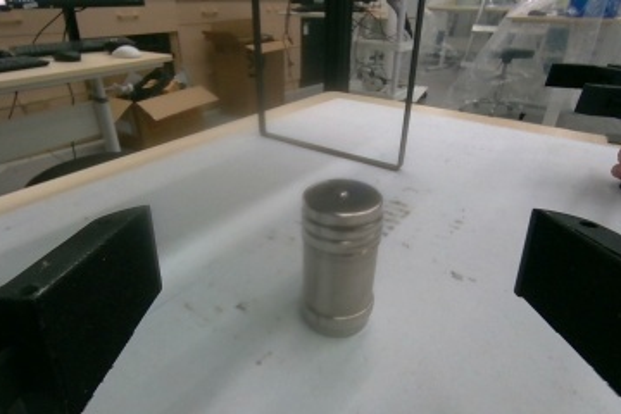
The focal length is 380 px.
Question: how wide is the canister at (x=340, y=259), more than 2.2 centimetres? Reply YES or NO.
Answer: YES

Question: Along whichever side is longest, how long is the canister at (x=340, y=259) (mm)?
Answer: 86 millimetres

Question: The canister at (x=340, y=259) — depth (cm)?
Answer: 18.2 centimetres

